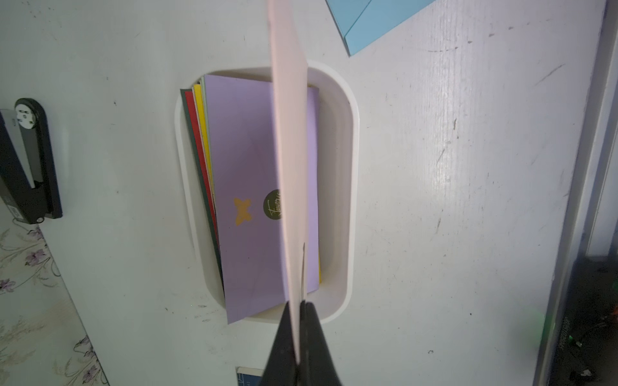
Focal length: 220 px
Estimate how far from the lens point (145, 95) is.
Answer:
10 inches.
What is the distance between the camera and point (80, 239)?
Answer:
13 inches.
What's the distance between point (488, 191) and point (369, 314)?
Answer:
8 inches.
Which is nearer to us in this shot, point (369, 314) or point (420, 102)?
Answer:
Point (420, 102).
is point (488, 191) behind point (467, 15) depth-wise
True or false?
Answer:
True.
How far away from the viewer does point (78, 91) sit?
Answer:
11 inches.
